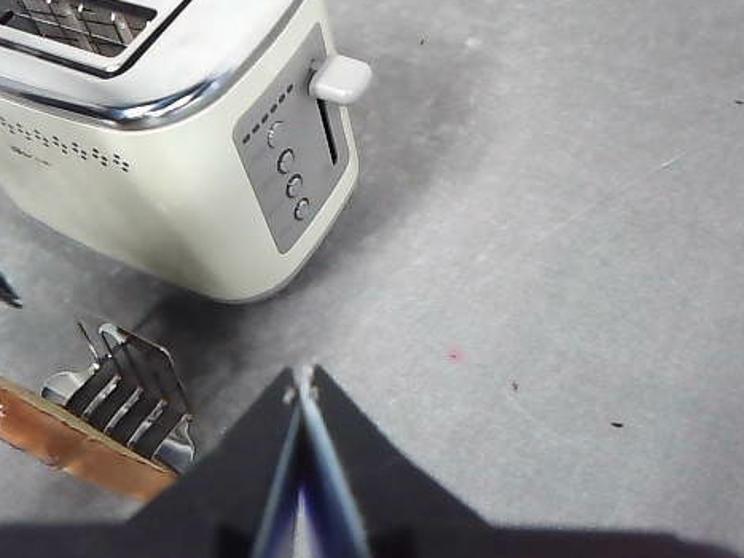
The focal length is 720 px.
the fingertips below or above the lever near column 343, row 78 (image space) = below
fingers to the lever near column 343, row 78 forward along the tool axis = 26.6 cm
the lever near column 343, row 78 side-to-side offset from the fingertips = right: 2.0 cm
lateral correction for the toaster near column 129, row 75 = left
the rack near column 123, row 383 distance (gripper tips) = 33.4 cm
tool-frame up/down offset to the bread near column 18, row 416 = down: 9.1 cm
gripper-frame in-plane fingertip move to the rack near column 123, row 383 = left: 10.9 cm, down: 16.2 cm
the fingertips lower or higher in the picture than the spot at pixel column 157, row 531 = higher
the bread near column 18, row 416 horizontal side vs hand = left
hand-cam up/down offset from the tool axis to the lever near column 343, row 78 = up: 2.0 cm
